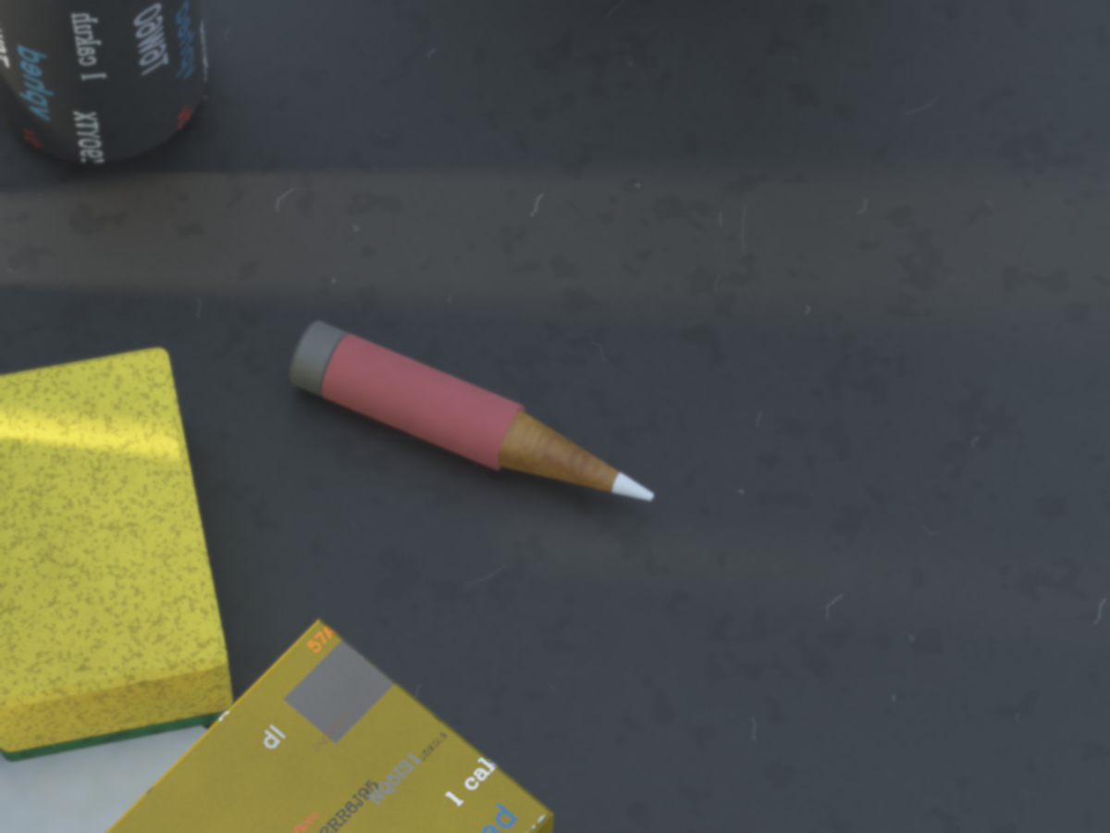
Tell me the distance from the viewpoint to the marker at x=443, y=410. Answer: around 92.8 cm
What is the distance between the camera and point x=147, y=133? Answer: around 96.9 cm
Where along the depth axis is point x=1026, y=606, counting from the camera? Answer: around 92.5 cm
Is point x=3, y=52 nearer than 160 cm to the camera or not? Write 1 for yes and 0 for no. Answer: 1
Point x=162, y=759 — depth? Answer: around 89.8 cm
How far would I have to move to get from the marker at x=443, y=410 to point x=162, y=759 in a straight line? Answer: around 11.8 cm
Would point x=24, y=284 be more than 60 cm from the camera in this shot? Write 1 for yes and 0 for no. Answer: 1
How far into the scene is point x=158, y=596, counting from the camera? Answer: around 87.8 cm
